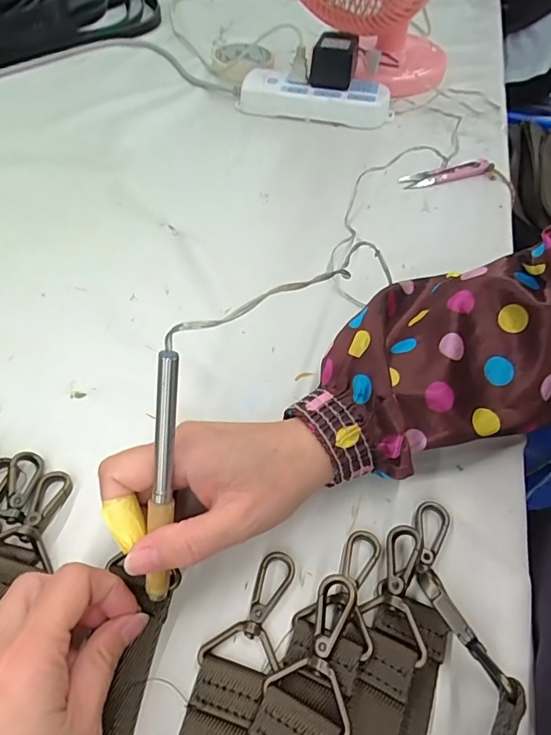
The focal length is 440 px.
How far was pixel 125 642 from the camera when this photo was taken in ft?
0.697

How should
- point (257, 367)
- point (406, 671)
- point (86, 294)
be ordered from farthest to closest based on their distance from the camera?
point (86, 294) → point (257, 367) → point (406, 671)

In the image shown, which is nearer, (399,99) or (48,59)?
(399,99)

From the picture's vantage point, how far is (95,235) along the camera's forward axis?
42.5 cm

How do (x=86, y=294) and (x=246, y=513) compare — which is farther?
(x=86, y=294)

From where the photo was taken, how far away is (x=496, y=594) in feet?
0.793

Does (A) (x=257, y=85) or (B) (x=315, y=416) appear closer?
(B) (x=315, y=416)

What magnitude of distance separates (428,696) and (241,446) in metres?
0.150

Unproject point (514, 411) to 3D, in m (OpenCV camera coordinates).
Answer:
(0.141, 0.026, 0.262)

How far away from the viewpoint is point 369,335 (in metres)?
0.260

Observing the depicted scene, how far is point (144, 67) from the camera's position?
66.7 cm

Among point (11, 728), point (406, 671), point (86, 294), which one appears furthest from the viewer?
point (86, 294)

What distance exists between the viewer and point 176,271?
15.46 inches

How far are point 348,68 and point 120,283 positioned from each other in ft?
1.328

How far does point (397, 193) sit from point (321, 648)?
42.9 cm

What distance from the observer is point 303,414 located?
0.827ft

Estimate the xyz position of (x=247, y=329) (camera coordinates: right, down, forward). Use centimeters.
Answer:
(-2.2, -3.0, 35.3)

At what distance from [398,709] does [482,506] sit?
0.392 feet

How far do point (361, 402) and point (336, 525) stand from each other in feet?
0.254

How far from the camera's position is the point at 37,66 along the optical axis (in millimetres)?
633

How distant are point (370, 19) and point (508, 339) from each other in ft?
1.807

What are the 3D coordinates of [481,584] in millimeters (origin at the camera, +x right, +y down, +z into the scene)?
(113, 119, 245)

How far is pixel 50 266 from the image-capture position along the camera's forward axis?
0.395 metres
